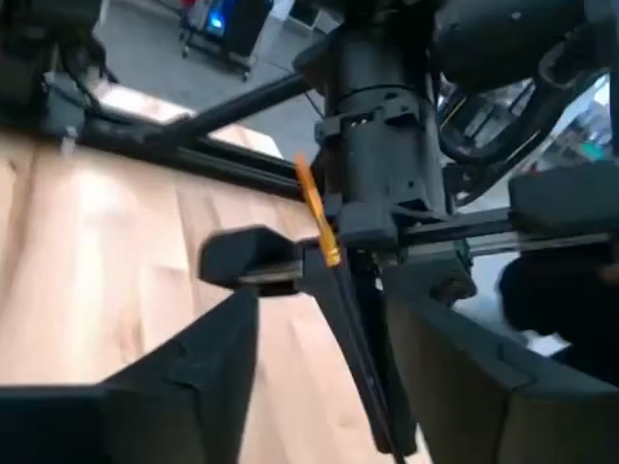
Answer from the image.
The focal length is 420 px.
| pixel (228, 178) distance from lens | 0.52m |
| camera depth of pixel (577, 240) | 0.16m |
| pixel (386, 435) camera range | 0.17m |
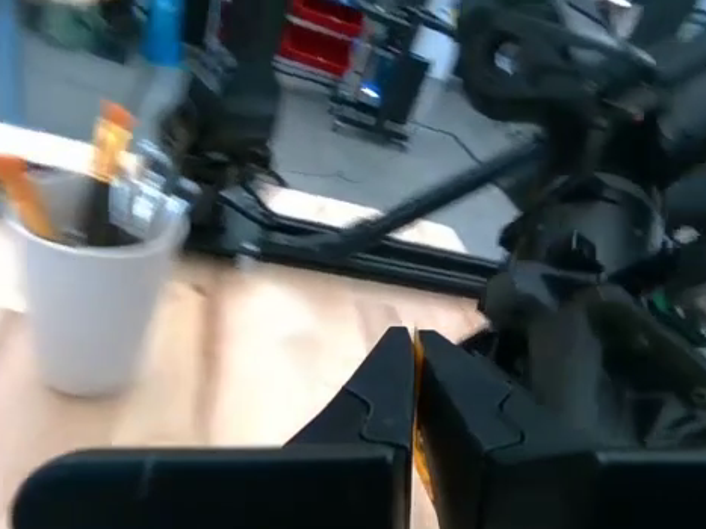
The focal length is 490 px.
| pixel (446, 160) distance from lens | 4.14m |
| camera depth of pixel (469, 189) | 0.49m |
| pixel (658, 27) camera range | 0.42m |
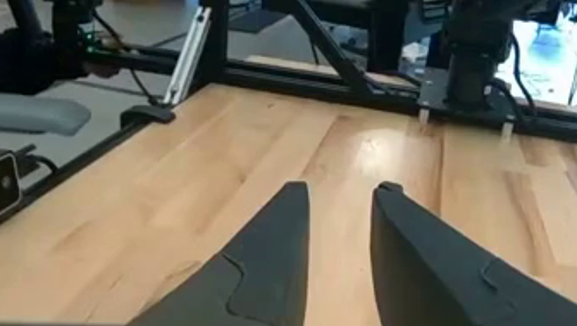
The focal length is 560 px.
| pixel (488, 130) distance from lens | 0.73m |
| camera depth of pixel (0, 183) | 0.43m |
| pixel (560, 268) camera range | 0.45m |
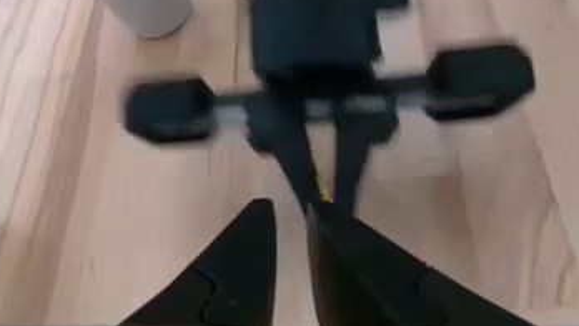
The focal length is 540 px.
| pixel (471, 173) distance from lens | 0.32m |
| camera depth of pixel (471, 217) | 0.31m |
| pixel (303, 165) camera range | 0.25m |
